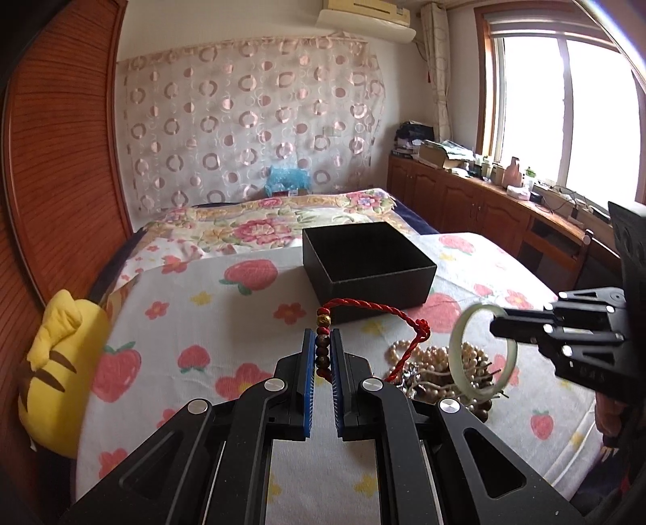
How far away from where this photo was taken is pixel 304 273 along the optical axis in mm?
339

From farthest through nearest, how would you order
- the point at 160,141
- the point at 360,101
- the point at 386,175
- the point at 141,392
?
the point at 386,175 > the point at 360,101 > the point at 160,141 > the point at 141,392

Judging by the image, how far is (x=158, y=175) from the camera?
1628 mm

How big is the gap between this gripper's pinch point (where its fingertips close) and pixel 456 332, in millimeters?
88

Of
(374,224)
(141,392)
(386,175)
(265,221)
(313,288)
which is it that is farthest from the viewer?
(386,175)

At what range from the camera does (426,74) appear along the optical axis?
66.68 inches

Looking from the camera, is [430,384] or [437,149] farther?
[437,149]

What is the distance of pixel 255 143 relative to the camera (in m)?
1.789

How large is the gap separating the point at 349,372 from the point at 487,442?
0.184ft

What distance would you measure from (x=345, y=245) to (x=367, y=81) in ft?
7.045

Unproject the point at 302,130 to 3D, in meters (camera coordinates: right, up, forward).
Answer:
(-0.167, 1.213, 1.841)

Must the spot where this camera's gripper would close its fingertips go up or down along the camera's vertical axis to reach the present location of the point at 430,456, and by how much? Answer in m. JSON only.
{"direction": "down", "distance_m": 0.020}

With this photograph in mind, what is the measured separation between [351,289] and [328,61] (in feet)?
7.210

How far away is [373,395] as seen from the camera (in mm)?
71

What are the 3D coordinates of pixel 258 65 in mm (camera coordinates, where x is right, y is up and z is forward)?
(-509, 1657, 1400)

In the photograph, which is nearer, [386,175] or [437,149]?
[437,149]

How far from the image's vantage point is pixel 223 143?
1689 mm

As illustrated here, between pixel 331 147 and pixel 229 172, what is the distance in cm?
89.8

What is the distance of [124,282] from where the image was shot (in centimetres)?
58.6

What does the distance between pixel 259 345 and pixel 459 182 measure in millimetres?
1691

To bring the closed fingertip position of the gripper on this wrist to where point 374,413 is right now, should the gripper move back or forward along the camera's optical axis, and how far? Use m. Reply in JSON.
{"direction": "back", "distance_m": 0.063}

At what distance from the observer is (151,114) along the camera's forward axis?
132.7 centimetres

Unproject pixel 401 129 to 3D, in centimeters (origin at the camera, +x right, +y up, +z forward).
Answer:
(73.1, 134.8, 194.3)

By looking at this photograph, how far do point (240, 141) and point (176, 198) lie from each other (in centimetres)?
72.4

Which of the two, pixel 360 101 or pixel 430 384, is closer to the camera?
pixel 430 384

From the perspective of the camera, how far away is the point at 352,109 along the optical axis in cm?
179.2

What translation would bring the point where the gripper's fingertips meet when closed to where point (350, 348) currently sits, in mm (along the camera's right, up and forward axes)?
(28, -38, 105)
